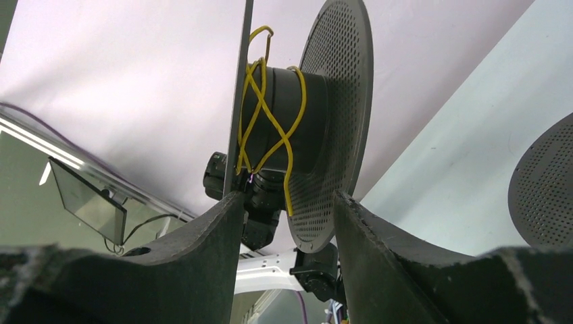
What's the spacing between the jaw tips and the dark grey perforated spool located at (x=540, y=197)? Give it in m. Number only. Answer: 0.300
